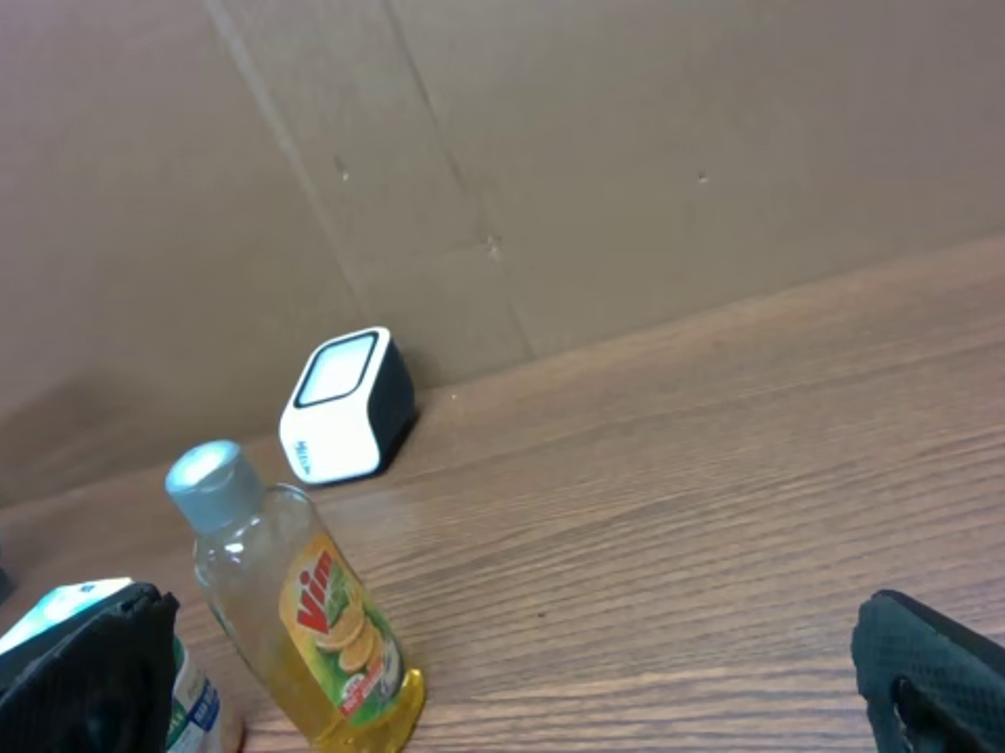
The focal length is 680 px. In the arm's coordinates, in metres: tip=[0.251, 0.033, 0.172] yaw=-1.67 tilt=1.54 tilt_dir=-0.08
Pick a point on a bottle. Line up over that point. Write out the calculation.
Bottle: at (302, 620)
Going straight down, the gripper lands: below the picture
Gap right in the picture ≈ -0.142 m
Gap up in the picture ≈ 0.136 m
Picture right, in the arm's axes = (cos(yaw), sin(yaw)) = (cos(-1.67), sin(-1.67)) = (-0.099, -0.995)
Picture up, in the arm's axes = (-sin(yaw), cos(yaw)) = (0.995, -0.099)
Move = gap right * picture right + gap up * picture up = -0.142 * (-0.099, -0.995) + 0.136 * (0.995, -0.099) = (0.149, 0.128) m
Target = tip + move = (0.251, 0.033) + (0.149, 0.128) = (0.400, 0.161) m
Length of the move = sqrt(0.149^2 + 0.128^2) = 0.196 m
Already lined up (within 0.02 m)? 0.196 >= 0.02, so no
